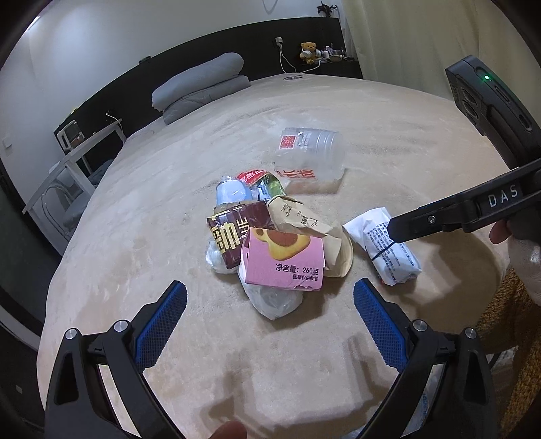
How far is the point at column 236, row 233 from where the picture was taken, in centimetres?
17.6

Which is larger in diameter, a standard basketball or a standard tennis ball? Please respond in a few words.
A standard basketball.

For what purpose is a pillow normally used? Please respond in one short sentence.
A pillow is normally used to support the head during rest or sleep.

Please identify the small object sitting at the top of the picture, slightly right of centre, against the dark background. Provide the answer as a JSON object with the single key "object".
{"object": "teddy bear"}

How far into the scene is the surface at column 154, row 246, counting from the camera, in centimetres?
27.3

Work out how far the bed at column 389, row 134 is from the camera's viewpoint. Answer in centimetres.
34.8

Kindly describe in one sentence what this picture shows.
Black gripper fingers reach over a broad, pale surface on which a heap of colourful packets and wrappers lies, with further items visible in the background.

